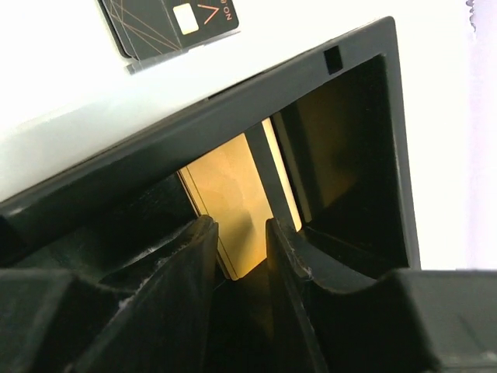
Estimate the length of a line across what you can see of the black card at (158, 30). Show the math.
True span ≈ 5.4 cm
Opposite edges: (111, 30), (232, 30)
Apparent span = 232 - 111 = 121 px
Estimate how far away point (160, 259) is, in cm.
8.7
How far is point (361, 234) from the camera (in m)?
0.159
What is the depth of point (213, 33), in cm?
14.0
